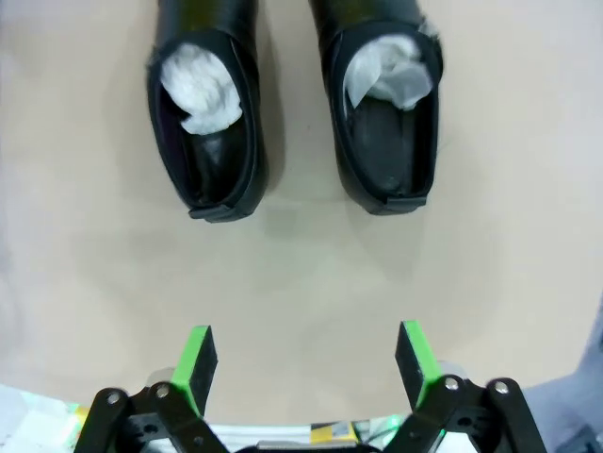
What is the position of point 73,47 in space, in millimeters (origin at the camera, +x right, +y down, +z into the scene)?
(-229, -185, 251)

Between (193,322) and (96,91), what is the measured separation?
25.3 cm

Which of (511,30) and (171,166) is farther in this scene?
(511,30)

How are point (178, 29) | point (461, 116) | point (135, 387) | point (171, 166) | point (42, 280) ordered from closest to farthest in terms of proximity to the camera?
point (178, 29) → point (171, 166) → point (461, 116) → point (42, 280) → point (135, 387)

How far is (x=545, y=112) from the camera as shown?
26.0 cm

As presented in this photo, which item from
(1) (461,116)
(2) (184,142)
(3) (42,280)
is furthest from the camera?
(3) (42,280)

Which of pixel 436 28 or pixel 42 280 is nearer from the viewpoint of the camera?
pixel 436 28

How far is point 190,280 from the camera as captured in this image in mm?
321

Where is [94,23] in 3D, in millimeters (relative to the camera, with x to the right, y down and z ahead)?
(-203, -205, 244)

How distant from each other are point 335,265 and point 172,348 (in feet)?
0.67

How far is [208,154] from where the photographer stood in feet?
0.79

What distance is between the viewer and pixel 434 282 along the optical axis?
1.035 feet

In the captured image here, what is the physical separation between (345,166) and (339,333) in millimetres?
189

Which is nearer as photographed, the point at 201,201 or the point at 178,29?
the point at 178,29

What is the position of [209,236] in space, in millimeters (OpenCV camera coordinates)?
(-85, 3, 307)

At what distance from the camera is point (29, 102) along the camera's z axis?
266mm

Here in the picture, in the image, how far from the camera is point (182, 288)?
324mm

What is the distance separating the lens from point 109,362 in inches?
14.12

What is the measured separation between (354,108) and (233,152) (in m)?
0.09

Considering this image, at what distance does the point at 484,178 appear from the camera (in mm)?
284

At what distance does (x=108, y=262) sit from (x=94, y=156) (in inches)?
4.37

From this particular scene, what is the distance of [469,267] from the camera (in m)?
0.31

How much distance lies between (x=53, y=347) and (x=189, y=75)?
40.5cm
